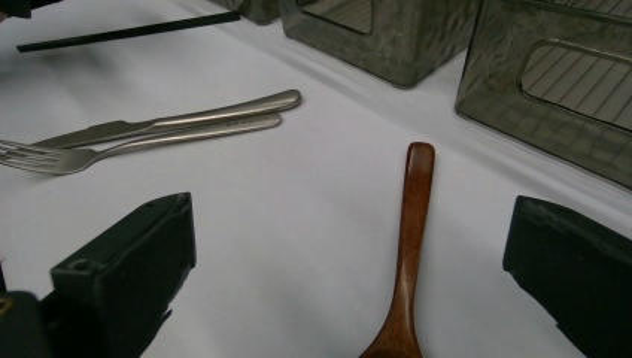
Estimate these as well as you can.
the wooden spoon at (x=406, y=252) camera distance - 14.9 cm
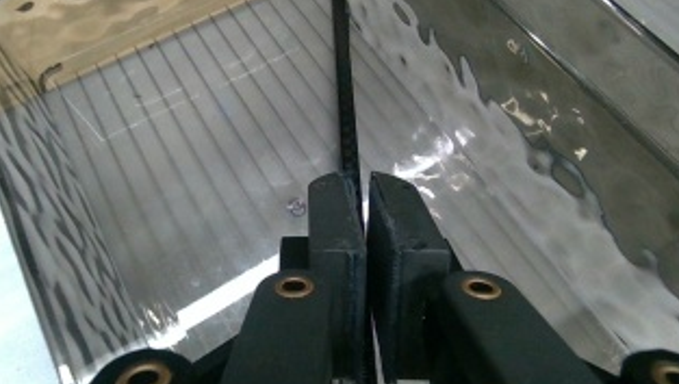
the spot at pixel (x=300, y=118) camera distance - 21.4 cm
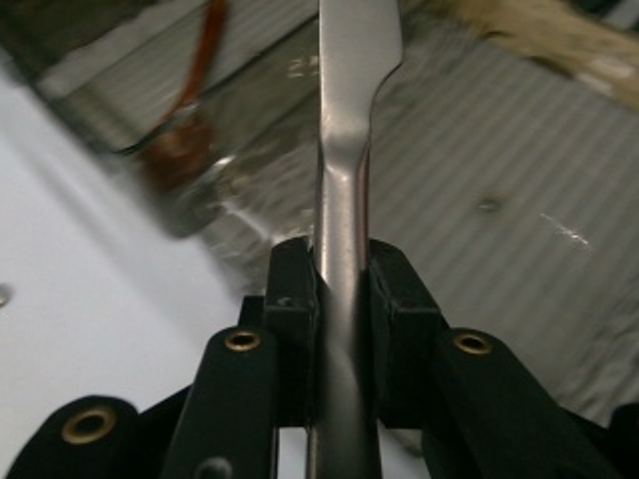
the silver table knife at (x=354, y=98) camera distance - 11.2 cm
